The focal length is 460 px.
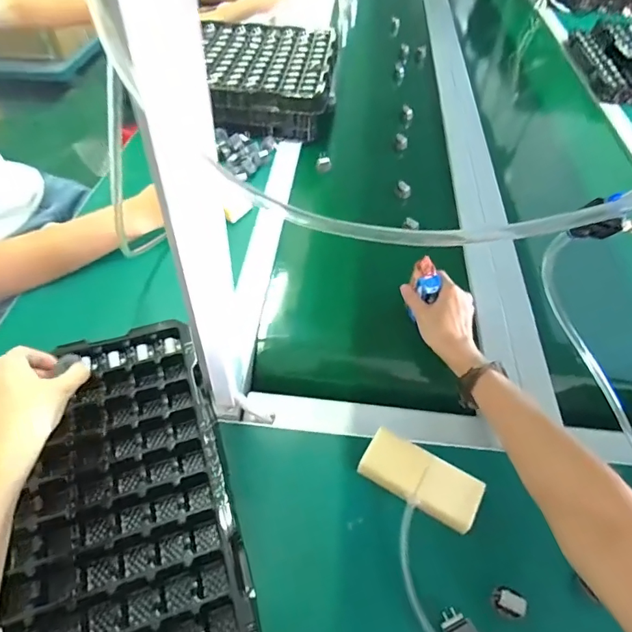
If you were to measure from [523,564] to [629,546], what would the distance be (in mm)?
159

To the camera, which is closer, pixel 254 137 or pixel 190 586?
pixel 190 586

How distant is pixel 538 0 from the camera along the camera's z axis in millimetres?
1550

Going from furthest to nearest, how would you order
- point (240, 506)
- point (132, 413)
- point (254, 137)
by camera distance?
point (254, 137) → point (132, 413) → point (240, 506)

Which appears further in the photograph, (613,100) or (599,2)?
(599,2)

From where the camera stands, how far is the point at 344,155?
1029mm

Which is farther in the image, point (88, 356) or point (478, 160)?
point (478, 160)

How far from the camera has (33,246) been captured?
0.615 metres

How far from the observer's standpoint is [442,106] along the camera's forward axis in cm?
105.6

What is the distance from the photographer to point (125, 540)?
0.427 meters

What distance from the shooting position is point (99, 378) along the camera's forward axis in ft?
1.732

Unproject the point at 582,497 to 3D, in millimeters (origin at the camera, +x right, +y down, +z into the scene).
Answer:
(203, 138, 347)

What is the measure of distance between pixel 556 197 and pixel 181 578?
1.346 m

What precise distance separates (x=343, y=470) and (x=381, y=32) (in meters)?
1.433

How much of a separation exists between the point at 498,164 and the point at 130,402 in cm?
170.4

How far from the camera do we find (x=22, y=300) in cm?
64.5

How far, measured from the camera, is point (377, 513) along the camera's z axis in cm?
46.0

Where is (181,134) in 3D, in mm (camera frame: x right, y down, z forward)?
(-88, -118, 296)

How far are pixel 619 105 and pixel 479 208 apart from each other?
1.960ft

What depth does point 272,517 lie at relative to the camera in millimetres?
454

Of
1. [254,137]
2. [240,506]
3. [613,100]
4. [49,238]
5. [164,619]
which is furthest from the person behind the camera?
[613,100]

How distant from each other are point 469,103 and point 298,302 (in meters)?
0.738

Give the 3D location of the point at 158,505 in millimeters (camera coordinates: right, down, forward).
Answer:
(-158, 190, 457)
